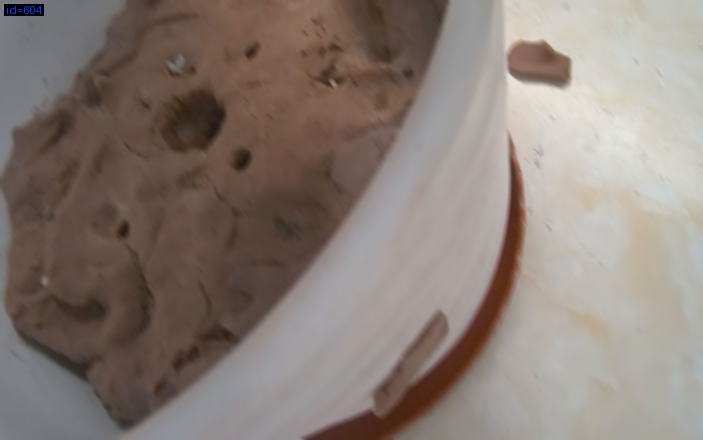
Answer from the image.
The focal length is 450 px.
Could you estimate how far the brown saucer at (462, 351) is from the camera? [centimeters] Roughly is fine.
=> 20 cm
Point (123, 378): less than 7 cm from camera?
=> no
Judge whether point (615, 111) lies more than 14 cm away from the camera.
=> yes
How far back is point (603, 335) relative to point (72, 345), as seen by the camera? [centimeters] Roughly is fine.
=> 5 cm
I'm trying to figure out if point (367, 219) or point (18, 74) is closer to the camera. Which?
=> point (367, 219)
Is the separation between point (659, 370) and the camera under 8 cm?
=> no
